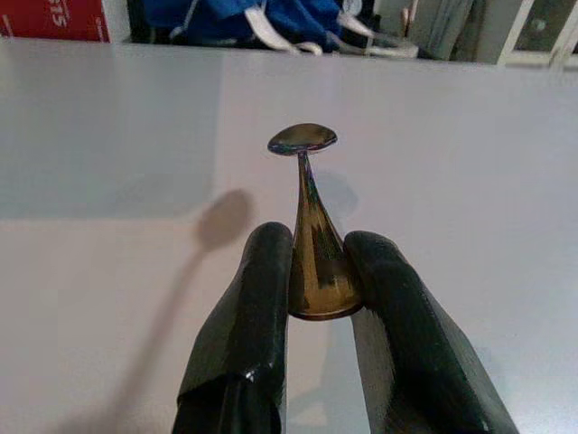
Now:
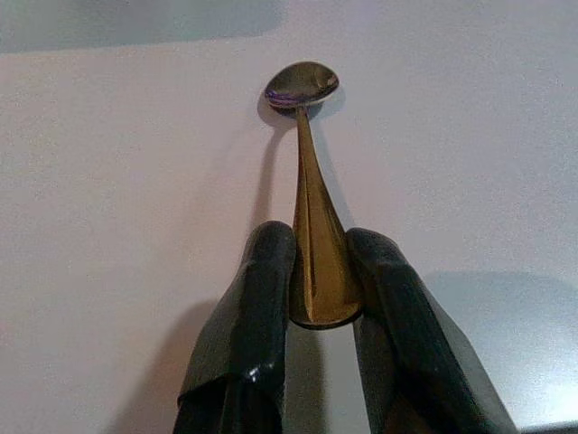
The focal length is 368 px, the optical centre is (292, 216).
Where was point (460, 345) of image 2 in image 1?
on the gripper
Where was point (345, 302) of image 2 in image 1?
on the gripper
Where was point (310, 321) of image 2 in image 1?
on the gripper
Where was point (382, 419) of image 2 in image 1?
on the gripper
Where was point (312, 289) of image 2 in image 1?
moved
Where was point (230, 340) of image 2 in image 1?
on the gripper
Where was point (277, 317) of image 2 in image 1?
on the gripper
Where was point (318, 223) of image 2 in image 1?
moved
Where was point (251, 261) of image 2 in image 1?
on the gripper
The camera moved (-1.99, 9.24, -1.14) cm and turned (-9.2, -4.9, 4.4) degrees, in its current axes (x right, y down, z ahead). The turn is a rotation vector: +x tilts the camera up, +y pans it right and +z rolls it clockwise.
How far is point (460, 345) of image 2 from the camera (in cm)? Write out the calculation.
Same point in image 1: it moves with the camera, so can't triangulate
Depth by eye ~ 6.3 cm
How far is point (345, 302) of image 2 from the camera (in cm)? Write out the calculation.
Same point in image 1: it moves with the camera, so can't triangulate
Depth by eye ~ 8.6 cm
